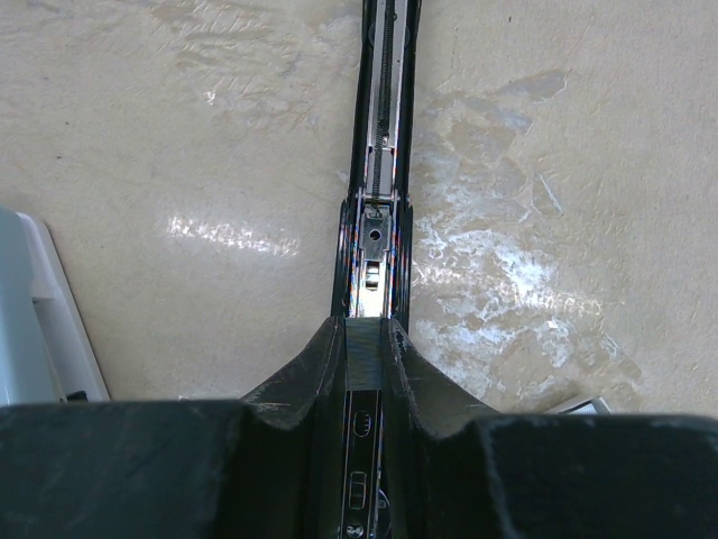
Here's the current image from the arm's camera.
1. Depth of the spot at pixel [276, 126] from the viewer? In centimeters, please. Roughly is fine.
Approx. 20cm
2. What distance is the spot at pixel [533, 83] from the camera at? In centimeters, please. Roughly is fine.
Approx. 21cm
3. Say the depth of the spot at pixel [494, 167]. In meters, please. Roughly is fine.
Approx. 0.20m
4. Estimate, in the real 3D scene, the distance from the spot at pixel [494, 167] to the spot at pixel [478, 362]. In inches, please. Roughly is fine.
Approx. 3in
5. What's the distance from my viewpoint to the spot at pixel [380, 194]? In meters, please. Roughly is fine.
Approx. 0.17m
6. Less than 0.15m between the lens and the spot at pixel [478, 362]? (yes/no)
No
